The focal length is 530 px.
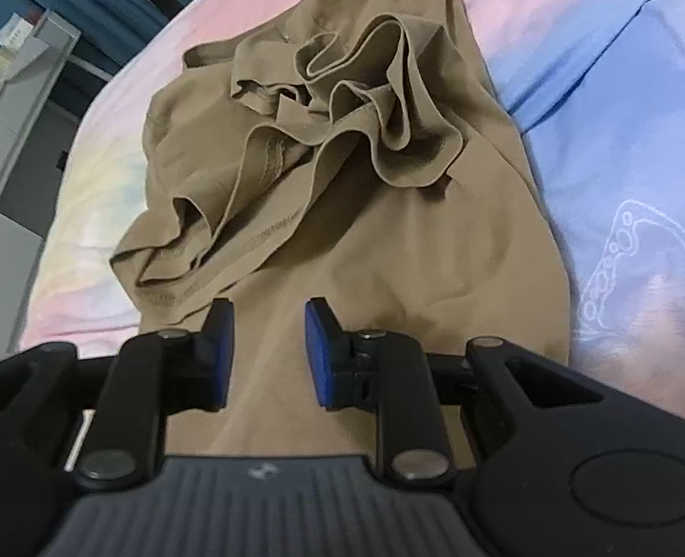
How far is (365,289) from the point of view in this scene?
0.735 feet

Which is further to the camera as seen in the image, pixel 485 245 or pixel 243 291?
pixel 243 291

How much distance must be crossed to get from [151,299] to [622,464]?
296mm

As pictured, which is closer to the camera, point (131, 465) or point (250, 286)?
point (131, 465)

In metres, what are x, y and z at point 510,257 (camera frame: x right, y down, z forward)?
(0.063, -0.006, 0.192)

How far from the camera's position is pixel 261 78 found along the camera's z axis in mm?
313

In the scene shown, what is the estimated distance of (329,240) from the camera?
0.257 metres

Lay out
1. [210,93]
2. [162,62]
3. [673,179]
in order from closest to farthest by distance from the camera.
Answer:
[673,179]
[210,93]
[162,62]

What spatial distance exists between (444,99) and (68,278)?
1.401ft

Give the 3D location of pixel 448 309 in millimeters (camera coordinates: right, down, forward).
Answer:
(39, 12, 194)

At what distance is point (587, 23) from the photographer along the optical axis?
0.717 feet

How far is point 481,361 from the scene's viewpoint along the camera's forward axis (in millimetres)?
88

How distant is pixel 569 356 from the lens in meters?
0.166

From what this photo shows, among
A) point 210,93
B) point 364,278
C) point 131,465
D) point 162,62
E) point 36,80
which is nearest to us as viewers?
point 131,465

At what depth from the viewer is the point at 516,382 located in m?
0.079

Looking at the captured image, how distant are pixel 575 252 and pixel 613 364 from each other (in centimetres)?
4.7

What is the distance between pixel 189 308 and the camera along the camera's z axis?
0.948ft

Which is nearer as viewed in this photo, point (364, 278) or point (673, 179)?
point (673, 179)

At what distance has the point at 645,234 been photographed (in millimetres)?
174

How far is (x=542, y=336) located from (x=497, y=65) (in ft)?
0.491

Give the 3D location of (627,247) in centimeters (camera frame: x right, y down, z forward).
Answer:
(10.6, -0.7, 17.7)

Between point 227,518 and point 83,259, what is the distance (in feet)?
1.640

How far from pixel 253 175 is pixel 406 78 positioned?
4.15 inches
